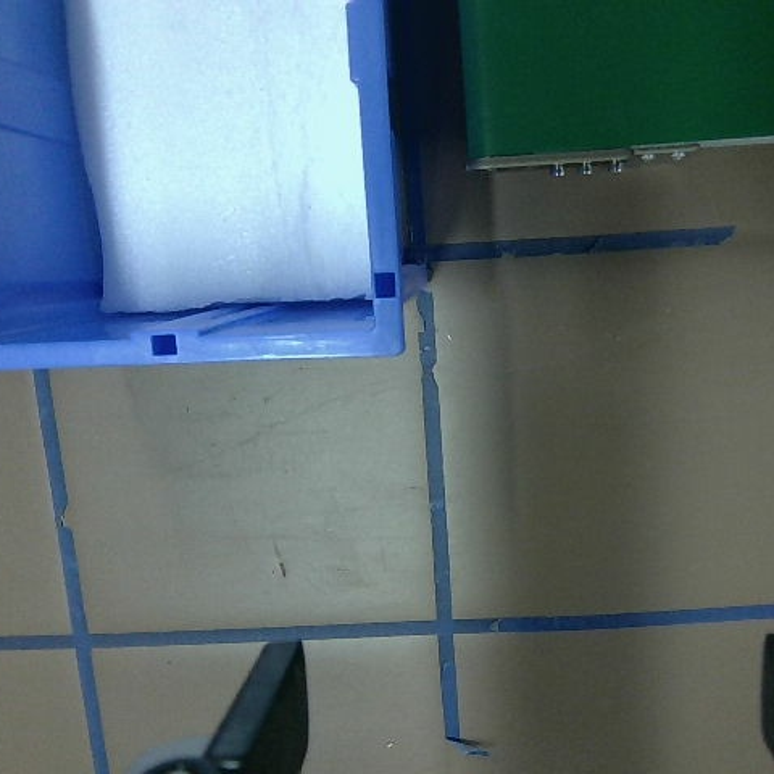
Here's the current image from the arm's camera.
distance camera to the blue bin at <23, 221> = 363 mm
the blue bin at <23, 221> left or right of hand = Left
